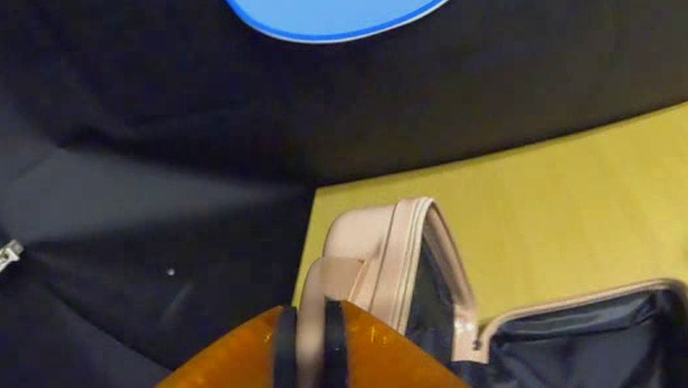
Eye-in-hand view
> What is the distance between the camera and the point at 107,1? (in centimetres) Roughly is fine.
39 cm
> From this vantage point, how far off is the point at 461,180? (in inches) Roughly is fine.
25 in
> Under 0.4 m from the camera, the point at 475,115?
no
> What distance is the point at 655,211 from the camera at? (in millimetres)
472 mm
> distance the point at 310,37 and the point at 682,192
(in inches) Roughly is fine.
22 in
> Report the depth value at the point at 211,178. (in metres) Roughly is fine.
0.66 m
